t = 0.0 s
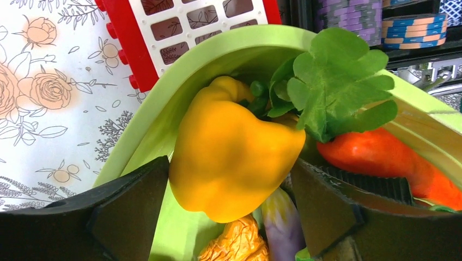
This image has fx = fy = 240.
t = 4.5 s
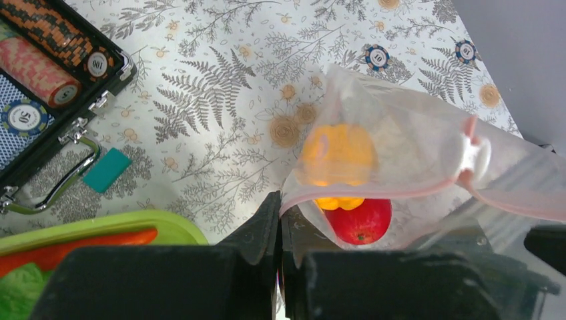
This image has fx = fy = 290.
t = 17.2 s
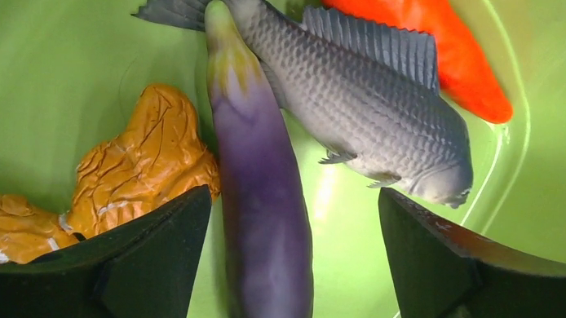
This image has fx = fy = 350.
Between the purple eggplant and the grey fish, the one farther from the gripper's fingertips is the grey fish.
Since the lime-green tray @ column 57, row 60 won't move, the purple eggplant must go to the left in the image to meet it.
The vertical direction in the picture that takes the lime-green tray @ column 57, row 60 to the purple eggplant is down.
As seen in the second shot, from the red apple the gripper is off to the left.
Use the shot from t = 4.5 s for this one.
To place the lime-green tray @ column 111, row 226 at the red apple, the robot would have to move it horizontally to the right in the image.
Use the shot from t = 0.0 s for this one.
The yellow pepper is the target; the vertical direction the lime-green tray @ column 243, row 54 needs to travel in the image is down.
